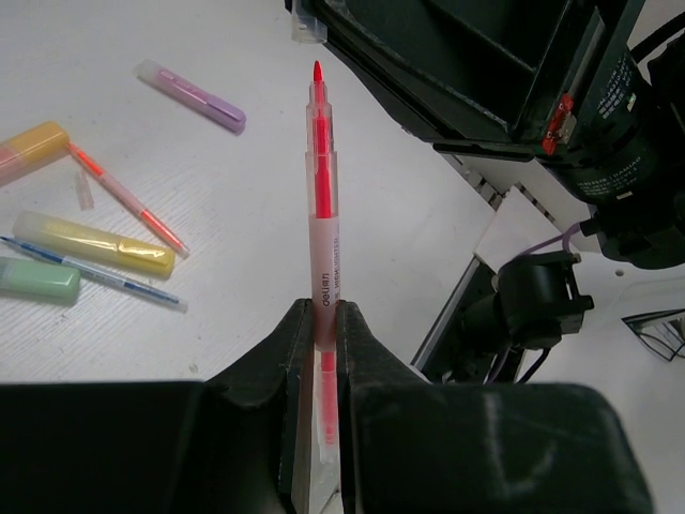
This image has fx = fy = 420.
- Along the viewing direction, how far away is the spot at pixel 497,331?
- 45.2 centimetres
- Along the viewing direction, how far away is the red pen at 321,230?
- 13.1 centimetres
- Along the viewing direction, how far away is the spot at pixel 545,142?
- 13.9 centimetres
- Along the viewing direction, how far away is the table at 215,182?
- 42.9 centimetres
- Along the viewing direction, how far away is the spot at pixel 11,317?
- 30.2 centimetres
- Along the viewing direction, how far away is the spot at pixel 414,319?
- 47.9 centimetres
